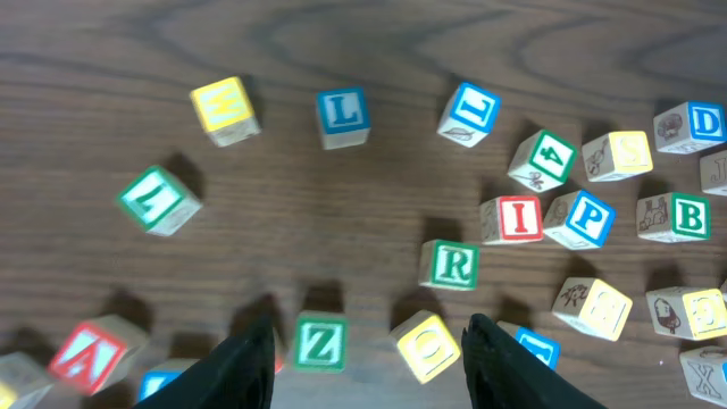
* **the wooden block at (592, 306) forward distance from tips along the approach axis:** 11.5cm
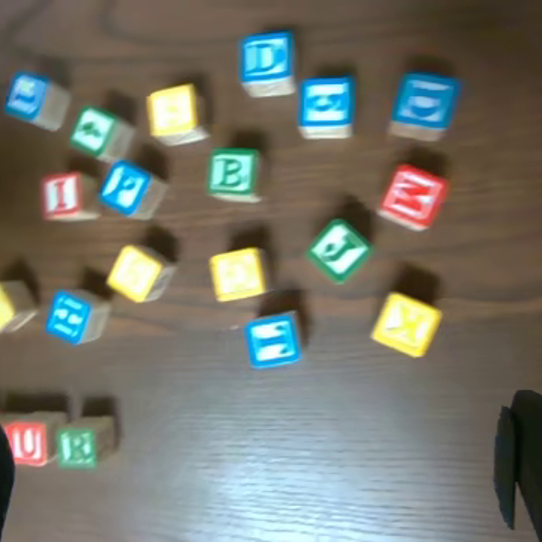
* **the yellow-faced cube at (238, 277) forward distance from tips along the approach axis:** 21.5cm
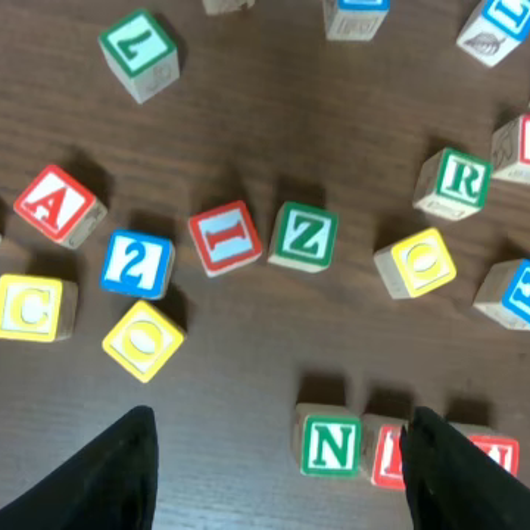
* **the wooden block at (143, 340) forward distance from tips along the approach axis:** 12.3cm
